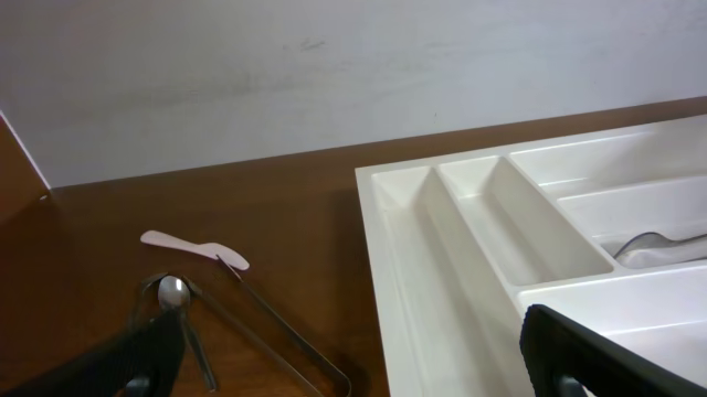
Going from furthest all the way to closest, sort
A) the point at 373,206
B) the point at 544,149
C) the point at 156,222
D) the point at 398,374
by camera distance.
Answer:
the point at 156,222, the point at 544,149, the point at 373,206, the point at 398,374

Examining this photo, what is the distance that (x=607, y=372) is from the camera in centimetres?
6.4

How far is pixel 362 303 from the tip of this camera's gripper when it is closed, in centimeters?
23.7

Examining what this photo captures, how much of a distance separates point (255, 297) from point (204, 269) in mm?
85

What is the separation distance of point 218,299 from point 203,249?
0.088 m

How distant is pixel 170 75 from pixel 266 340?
0.458m

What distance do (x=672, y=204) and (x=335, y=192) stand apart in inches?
14.48

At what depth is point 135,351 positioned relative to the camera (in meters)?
0.075

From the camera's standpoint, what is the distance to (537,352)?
0.088m

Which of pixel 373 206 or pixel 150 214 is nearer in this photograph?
pixel 373 206

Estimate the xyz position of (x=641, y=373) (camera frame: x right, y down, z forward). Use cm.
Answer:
(4.8, 2.9, 6.0)

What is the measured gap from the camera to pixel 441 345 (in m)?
0.276

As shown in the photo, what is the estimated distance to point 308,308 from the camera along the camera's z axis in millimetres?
328

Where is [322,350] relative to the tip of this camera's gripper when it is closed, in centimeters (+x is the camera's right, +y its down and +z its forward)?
(-2.6, 8.8, 19.4)

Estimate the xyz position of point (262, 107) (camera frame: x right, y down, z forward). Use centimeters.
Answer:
(-15.2, -15.1, 58.8)

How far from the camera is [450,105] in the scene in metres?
0.597

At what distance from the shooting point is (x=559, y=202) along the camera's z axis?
339 millimetres

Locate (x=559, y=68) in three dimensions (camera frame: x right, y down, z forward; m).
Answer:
(0.329, -0.210, 0.573)

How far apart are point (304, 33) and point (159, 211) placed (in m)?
0.339

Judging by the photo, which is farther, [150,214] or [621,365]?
[150,214]

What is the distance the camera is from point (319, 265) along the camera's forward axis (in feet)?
1.233

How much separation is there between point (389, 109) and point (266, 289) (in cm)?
36.9

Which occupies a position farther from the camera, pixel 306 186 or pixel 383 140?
pixel 383 140

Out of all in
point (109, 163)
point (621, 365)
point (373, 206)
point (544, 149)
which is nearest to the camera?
point (621, 365)

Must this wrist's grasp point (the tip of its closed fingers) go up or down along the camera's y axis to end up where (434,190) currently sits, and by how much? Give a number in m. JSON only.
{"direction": "up", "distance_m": 0.044}

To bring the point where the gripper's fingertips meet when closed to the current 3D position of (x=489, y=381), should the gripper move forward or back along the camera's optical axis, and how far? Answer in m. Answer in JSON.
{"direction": "forward", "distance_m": 0.152}

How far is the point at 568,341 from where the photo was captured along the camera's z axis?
75mm
